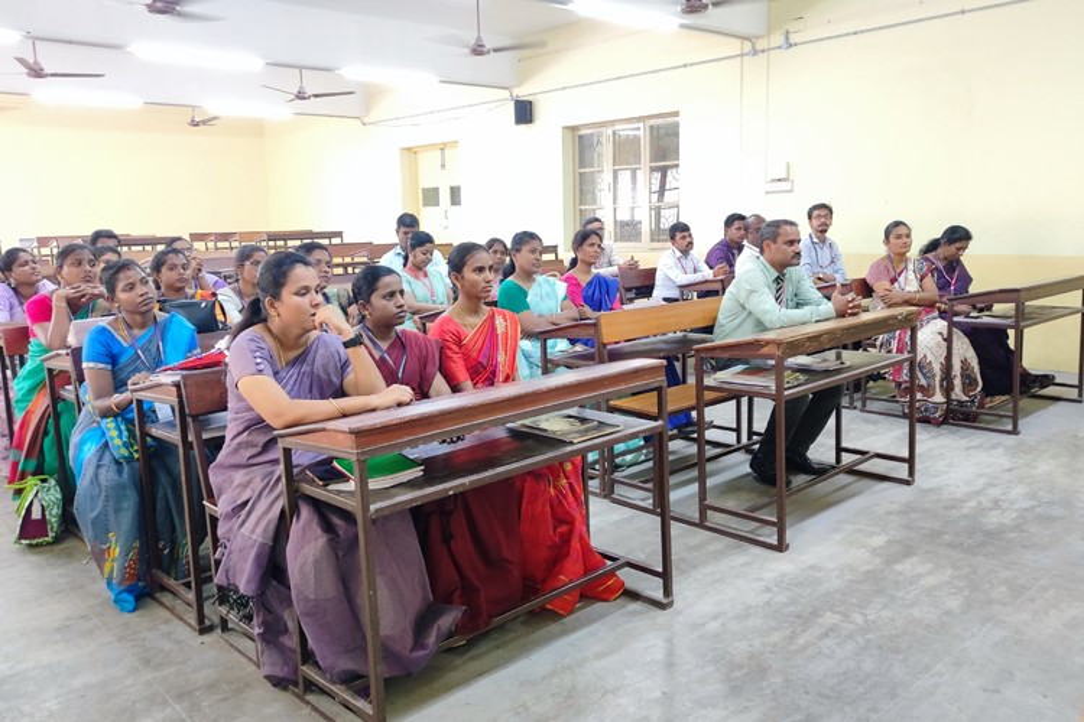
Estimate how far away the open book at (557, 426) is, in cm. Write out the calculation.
Endpoints: (508, 425), (620, 427)
Real size: about 33.0 cm
Apparent size = sqrt((620 - 508)^2 + (427 - 425)^2) = 112 px
Focal length: about 830 px
Depth = focal length * real size / apparent size = 830 * 33.0 / 112 = 244.6 cm
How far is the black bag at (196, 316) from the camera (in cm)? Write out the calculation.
Endpoints: (161, 309), (222, 309)
Real size: about 27.0 cm
Apparent size = 222 - 161 = 61 px
Depth = focal length * real size / apparent size = 830 * 27.0 / 61 = 367.4 cm
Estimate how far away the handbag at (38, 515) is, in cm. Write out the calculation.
Endpoints: (38, 475), (38, 546)
Real size: about 28.3 cm
Apparent size = 546 - 475 = 71 px
Depth = focal length * real size / apparent size = 830 * 28.3 / 71 = 330.8 cm
